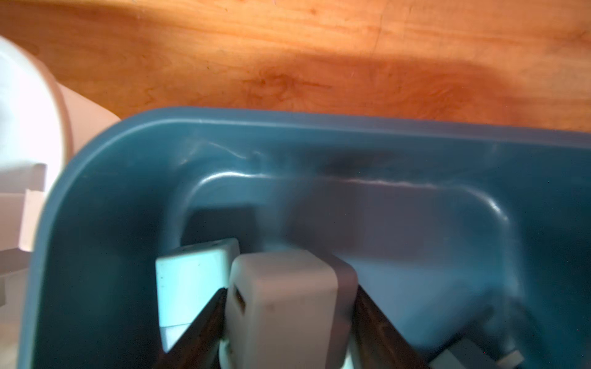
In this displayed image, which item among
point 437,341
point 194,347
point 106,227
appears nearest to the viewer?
point 194,347

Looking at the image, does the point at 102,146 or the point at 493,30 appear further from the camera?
the point at 493,30

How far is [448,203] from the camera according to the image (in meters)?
0.134

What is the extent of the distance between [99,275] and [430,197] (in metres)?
0.183

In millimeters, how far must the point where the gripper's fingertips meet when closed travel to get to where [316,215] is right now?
51

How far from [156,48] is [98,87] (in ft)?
0.157

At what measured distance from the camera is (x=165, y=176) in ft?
0.363

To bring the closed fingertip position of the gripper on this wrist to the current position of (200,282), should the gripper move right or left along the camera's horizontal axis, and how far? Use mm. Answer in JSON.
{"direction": "left", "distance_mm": 46}

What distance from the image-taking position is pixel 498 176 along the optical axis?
116 millimetres

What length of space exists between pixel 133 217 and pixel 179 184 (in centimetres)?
2.9

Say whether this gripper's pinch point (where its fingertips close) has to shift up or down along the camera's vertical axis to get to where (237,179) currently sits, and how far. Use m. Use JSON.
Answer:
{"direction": "up", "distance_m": 0.051}

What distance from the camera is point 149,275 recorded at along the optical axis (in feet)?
0.386

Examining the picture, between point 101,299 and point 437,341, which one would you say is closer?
point 101,299

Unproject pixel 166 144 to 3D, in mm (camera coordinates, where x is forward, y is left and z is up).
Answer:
(88, 52, 14)

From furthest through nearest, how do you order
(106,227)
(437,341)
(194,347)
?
1. (437,341)
2. (106,227)
3. (194,347)

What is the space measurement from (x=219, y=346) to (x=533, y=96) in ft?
0.765

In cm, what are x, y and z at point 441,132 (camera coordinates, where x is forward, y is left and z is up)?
(7.2, -5.3, 1.5)

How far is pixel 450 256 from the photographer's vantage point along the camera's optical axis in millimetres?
132

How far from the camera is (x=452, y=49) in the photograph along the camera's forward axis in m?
0.143

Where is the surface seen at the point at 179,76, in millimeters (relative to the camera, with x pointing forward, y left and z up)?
(144, 76, 67)

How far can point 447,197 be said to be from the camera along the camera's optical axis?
0.441ft

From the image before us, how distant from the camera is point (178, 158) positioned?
0.105 m

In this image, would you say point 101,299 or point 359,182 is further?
point 359,182

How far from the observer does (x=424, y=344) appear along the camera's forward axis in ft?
0.425

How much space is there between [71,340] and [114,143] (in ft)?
0.247

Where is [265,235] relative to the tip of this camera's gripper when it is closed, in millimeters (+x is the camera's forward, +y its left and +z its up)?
(37, 16, 18)

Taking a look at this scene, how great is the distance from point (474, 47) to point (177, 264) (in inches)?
8.95
